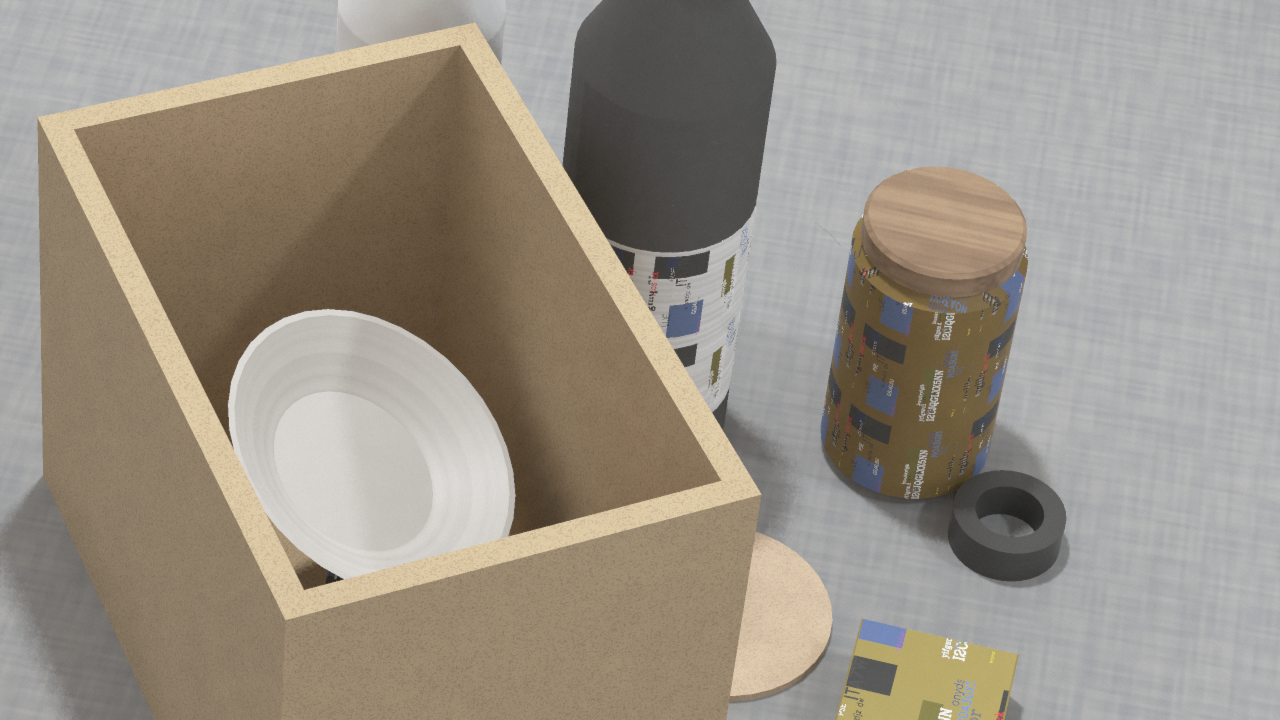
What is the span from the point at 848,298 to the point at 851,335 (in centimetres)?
1.8

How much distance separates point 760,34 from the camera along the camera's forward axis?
1.847 meters

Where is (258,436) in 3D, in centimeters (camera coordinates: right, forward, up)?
(-16.2, 182.3, -3.3)

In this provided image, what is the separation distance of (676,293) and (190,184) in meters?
0.220

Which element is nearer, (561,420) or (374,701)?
(374,701)

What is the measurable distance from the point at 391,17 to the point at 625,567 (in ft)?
1.104

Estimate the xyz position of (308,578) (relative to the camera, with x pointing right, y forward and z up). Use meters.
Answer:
(-0.149, 1.933, -0.098)

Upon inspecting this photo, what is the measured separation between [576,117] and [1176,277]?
401 mm

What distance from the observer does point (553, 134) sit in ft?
7.097

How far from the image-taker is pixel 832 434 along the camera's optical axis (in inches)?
78.78

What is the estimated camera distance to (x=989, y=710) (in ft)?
6.161

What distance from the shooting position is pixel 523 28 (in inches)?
87.37

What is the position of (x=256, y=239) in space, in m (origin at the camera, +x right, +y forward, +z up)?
(-0.170, 1.901, 0.053)

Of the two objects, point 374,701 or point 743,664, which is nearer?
point 374,701

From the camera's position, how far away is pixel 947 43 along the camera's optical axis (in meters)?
2.240

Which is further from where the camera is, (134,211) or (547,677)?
(134,211)

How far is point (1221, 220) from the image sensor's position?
7.091 ft

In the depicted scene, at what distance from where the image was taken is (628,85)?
5.997 feet

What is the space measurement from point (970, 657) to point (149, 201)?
413 mm

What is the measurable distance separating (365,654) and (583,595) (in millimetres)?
92

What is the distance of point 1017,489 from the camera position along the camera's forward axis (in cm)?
199.0
